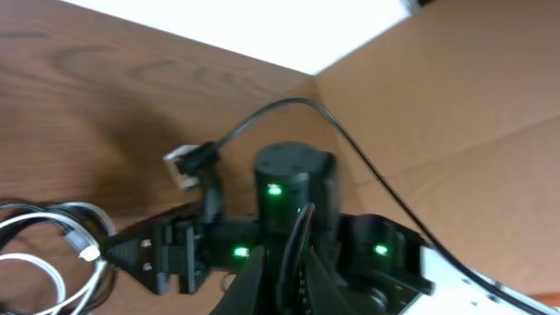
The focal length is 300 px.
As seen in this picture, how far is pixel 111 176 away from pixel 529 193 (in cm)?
92.4

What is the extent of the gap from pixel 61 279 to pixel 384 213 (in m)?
0.87

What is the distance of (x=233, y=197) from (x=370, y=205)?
592mm

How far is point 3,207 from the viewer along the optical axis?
0.993 ft

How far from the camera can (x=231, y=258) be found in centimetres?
27.6

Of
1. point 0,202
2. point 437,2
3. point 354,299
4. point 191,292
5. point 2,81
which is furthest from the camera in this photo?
point 437,2

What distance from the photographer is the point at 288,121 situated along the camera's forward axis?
0.81m

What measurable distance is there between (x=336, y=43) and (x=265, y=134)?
0.39 m

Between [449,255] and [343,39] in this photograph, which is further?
[343,39]

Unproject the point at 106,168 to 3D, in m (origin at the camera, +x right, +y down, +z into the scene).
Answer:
(-0.226, 0.015, 0.396)

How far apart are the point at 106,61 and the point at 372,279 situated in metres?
0.46

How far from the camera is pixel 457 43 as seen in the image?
2.663 feet

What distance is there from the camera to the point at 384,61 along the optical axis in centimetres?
92.6

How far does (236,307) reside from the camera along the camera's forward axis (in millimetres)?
60

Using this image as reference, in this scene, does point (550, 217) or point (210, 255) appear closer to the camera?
point (210, 255)

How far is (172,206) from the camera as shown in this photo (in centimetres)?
45.4

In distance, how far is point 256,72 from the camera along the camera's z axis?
0.78 metres

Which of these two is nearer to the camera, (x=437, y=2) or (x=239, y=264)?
(x=239, y=264)

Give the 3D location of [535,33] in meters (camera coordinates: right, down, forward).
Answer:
(0.618, -0.301, 0.717)

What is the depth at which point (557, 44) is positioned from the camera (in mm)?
696

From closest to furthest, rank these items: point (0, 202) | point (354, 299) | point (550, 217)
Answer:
point (354, 299), point (0, 202), point (550, 217)

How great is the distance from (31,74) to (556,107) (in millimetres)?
1019

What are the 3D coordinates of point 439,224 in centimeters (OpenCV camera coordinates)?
(46.7, 19.6, 87.7)
